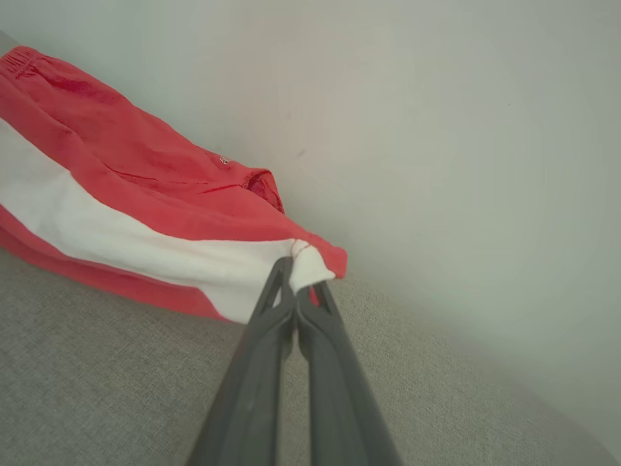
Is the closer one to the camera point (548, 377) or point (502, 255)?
point (502, 255)

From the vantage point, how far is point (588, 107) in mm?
280

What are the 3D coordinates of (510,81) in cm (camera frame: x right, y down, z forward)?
(18.2, -13.8, 29.7)

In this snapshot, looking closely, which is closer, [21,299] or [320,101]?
[21,299]

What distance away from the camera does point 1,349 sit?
15.4 centimetres

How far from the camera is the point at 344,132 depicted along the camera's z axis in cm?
38.5

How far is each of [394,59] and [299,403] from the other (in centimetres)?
32.4

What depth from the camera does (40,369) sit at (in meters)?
0.15

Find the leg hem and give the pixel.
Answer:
[310,262]

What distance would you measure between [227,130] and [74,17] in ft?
0.95

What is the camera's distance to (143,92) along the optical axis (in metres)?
0.48

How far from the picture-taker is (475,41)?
29.5cm

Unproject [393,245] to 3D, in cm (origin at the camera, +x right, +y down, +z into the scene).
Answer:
(11.1, 1.7, 42.6)

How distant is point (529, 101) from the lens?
0.30 meters

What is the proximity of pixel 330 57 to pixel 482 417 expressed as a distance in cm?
37.4

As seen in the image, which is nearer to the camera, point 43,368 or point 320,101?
point 43,368

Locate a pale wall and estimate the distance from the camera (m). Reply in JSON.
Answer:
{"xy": [507, 162], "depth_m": 0.327}

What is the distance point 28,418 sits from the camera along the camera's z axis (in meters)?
0.14

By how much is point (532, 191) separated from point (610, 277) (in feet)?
0.43
